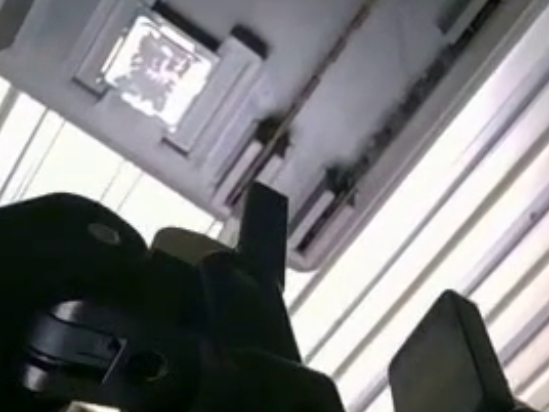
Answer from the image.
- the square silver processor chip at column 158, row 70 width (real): 3.6 centimetres
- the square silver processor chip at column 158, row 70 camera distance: 32.3 centimetres
